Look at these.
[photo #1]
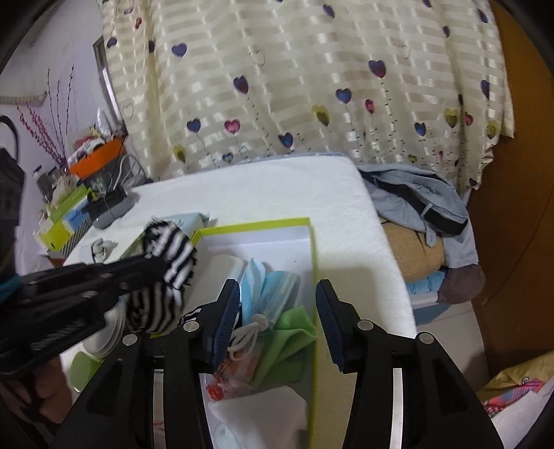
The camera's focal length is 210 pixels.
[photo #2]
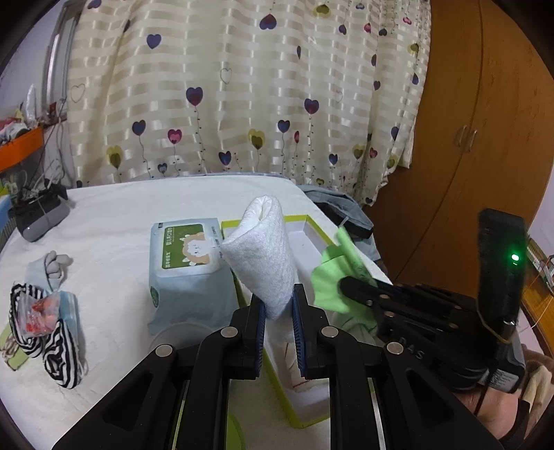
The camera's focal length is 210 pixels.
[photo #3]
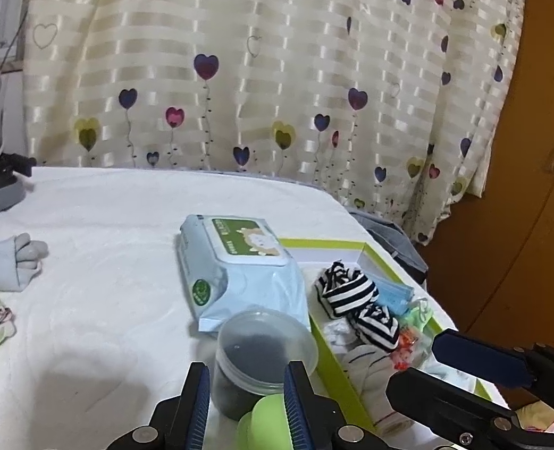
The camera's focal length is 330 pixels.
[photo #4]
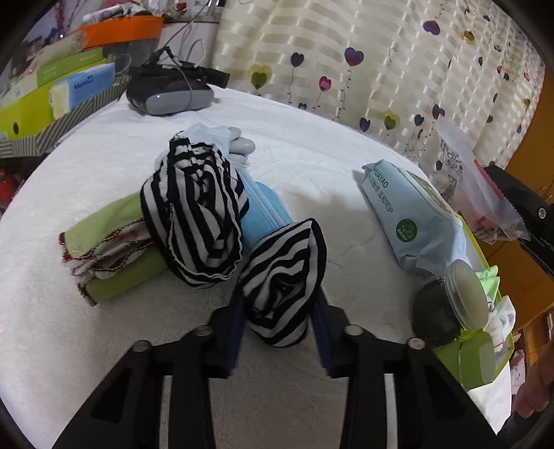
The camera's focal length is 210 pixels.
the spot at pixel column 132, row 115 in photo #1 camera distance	0.483 metres
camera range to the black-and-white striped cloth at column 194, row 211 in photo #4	0.098 metres
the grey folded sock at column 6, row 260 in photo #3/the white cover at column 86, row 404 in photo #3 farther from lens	The grey folded sock
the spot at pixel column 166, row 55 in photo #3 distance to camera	0.620 metres
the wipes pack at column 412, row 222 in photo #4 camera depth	0.184 metres
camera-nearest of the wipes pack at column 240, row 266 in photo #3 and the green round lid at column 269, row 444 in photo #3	The green round lid
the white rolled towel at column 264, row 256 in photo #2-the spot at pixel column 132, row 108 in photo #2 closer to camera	The white rolled towel at column 264, row 256 in photo #2
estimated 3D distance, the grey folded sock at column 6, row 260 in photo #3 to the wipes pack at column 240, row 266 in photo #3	0.225 metres
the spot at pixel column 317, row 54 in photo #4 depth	0.425 metres
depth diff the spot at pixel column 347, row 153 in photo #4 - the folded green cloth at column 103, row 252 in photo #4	0.251 metres
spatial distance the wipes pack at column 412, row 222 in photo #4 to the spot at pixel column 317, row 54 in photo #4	0.547 metres
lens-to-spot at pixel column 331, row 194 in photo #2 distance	0.761 metres
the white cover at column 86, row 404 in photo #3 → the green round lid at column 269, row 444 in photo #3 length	0.139 metres
